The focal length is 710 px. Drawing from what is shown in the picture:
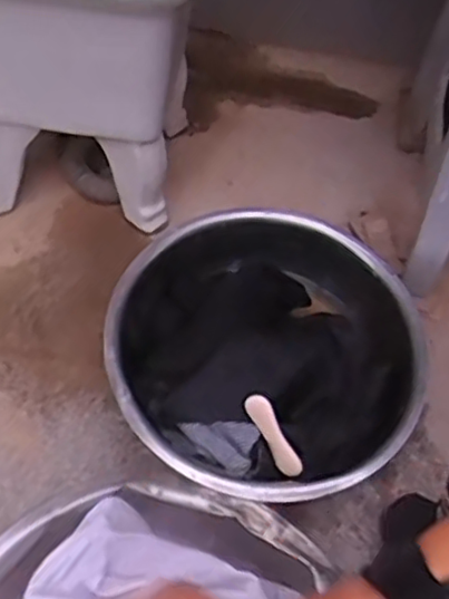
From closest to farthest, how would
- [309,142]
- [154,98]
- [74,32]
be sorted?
[74,32], [154,98], [309,142]

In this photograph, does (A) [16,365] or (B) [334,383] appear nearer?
(B) [334,383]

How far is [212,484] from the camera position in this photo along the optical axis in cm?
69.6

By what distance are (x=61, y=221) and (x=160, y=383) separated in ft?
1.063

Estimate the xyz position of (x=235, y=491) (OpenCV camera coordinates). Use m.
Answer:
(0.011, 0.178, 0.695)

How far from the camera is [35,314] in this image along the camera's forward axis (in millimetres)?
894

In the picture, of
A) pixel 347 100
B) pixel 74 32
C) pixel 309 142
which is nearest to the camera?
pixel 74 32

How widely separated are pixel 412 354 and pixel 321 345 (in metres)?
0.106

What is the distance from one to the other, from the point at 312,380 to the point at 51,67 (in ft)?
1.366

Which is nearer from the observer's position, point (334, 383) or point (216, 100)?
point (334, 383)

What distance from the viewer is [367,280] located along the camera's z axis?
0.852m

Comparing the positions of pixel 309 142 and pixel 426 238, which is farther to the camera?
pixel 309 142

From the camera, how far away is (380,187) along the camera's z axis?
100.1 cm

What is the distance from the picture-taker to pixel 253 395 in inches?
27.96

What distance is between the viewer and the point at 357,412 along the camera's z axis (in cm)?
72.4

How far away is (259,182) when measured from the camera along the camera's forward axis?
1025 mm

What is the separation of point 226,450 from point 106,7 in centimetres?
43.4

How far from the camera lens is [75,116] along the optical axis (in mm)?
788

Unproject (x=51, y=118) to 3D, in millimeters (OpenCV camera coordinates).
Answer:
(-196, -204, 795)

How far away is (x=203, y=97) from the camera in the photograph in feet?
3.716

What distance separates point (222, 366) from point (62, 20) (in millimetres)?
370

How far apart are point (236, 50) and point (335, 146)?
28.1 cm

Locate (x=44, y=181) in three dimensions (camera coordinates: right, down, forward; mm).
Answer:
(-254, -167, 1001)
